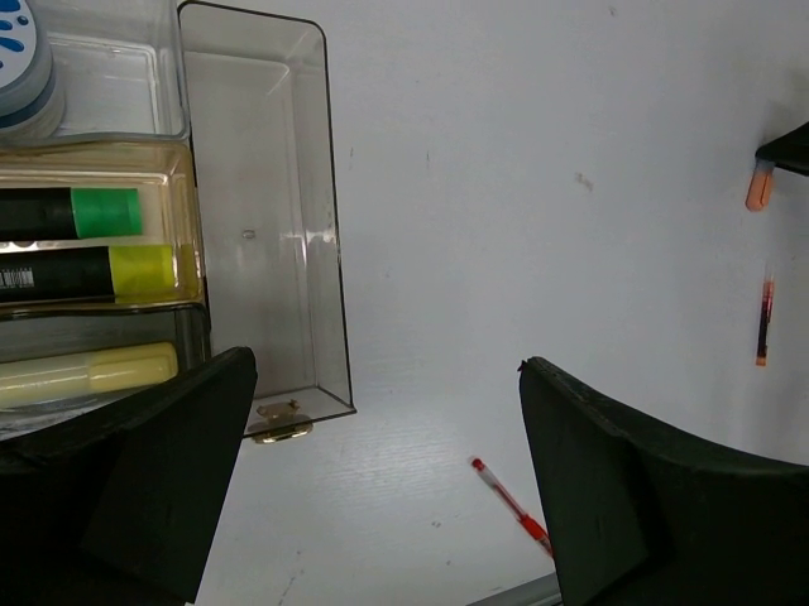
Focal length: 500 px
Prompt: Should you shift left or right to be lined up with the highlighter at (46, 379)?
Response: left

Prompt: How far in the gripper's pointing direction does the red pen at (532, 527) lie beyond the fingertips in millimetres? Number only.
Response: 54

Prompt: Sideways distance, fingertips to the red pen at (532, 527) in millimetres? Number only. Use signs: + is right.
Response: 126

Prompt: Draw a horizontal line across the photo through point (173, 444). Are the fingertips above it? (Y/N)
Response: Y

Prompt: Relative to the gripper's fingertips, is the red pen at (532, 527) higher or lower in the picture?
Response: lower

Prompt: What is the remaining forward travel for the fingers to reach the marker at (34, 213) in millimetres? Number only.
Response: 114

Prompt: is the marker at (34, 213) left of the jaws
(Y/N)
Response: Y

